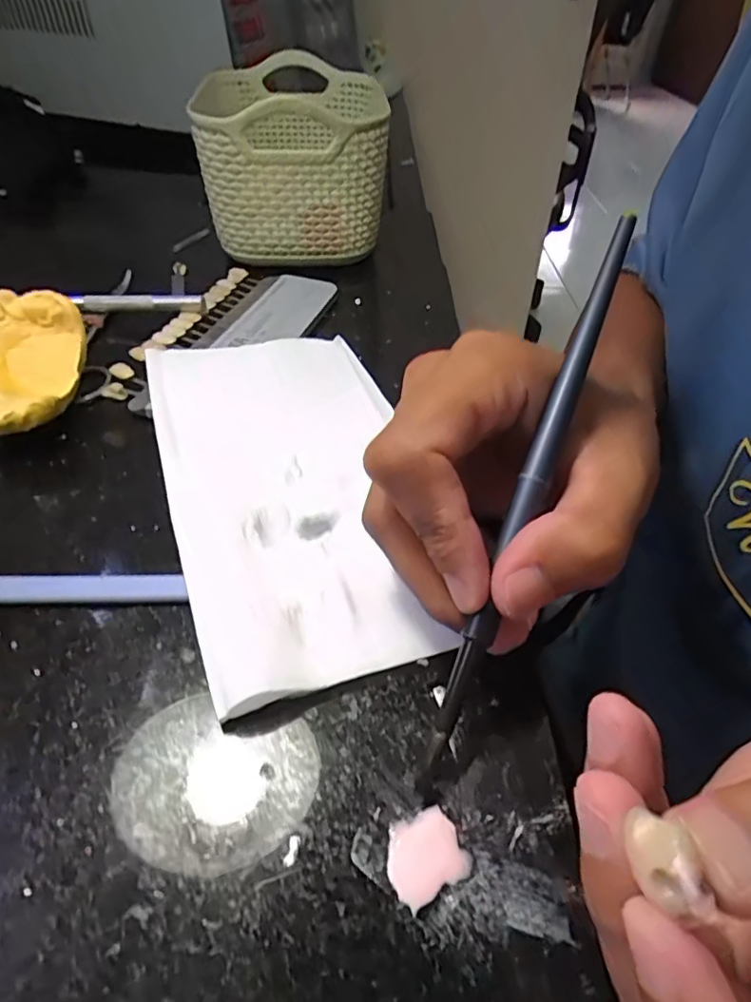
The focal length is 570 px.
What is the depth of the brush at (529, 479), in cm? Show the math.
Edges: (632, 213), (425, 792)
Physical size across the line of sight ≈ 16.9 cm
Apparent size = √((632 - 425)² + (792 - 213)²) = 615 px
Distance from the camera = focal length × physical size / apparent size = 570 × 16.9 / 615 = 15.7 cm
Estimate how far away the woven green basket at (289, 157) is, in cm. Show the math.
Edges: (288, 49), (288, 267)
Physical size across the line of sight ≈ 15.0 cm
Apparent size = 267 - 49 = 218 px
Distance from the camera = focal length × physical size / apparent size = 570 × 15.0 / 218 = 39.2 cm
